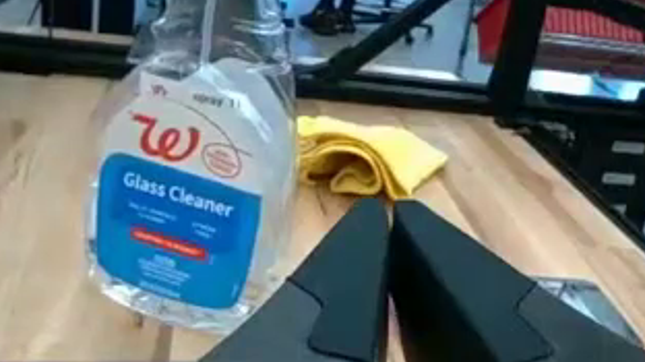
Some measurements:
Q1. From this vantage point, how far off is the table near <495, 191>?
A) 0.60 meters
B) 0.85 meters
A1. A)

Q2. Which is nearer in depth, the spot at pixel <449, 305> or the spot at pixel <50, 191>?
A) the spot at pixel <50, 191>
B) the spot at pixel <449, 305>
A2. B)

Q3. depth from camera for the spot at pixel <284, 178>
A) 0.16 meters
B) 0.35 meters
C) 0.11 meters
D) 0.24 meters
A3. B)

Q4. Along the camera's optical axis, how much farther is the spot at pixel <480, 158> than the spot at pixel <69, 309>?
A) 0.14 meters
B) 0.07 meters
C) 0.30 meters
A4. C)

Q5. So how far away from us is the spot at pixel <292, 263> in this picture?
A) 0.21 meters
B) 0.45 meters
A5. B)

Q6. Let me know the depth of the spot at pixel <232, 298>.
A) 0.64 meters
B) 2.01 meters
C) 0.36 meters
D) 1.13 meters
A6. C)

